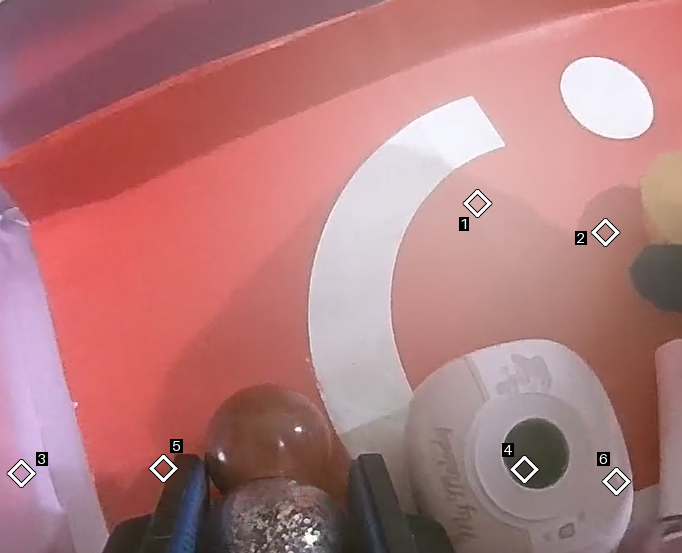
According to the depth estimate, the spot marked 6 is 98 mm from the camera.
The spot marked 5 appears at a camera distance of 126 mm.
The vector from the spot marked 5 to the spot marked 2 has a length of 129 mm.
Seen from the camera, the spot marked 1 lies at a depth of 151 mm.
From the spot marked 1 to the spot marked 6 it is 80 mm.
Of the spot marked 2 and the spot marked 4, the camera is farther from the spot marked 2.
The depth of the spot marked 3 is 112 mm.
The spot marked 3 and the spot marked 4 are 108 mm apart.
